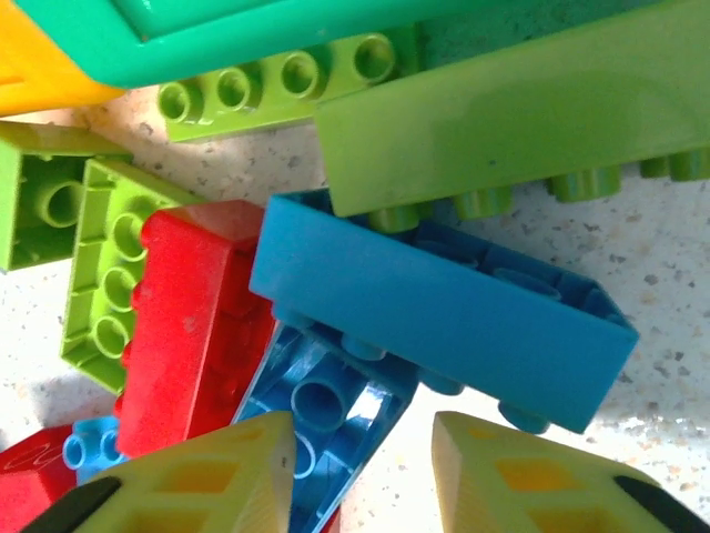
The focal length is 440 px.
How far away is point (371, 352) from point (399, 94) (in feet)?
0.143

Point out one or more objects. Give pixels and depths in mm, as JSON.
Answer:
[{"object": "upturned blue brick", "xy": [316, 405], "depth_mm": 87}, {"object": "red brick", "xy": [190, 322], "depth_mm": 90}, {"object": "lime brick", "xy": [488, 123], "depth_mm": 63}]

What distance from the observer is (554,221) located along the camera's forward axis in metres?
0.092

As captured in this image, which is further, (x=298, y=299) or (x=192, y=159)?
(x=192, y=159)

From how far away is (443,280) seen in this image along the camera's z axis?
0.070m

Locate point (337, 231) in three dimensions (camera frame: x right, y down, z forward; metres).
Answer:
(-0.003, -0.007, 0.074)

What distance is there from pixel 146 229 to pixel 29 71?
0.037 m

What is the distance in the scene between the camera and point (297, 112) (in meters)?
0.094

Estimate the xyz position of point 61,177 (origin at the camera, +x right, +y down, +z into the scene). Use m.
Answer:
(-0.076, -0.024, 0.111)

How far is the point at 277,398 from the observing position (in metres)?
0.093

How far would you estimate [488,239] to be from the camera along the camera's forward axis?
9.7cm

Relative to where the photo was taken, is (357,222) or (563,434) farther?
(563,434)

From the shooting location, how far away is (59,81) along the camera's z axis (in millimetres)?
86

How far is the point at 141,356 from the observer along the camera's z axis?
0.316 ft

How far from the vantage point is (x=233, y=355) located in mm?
100

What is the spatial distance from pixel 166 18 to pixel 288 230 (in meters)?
0.039

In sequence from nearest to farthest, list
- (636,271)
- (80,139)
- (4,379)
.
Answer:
(636,271) → (80,139) → (4,379)

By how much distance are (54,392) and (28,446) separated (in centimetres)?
1.9
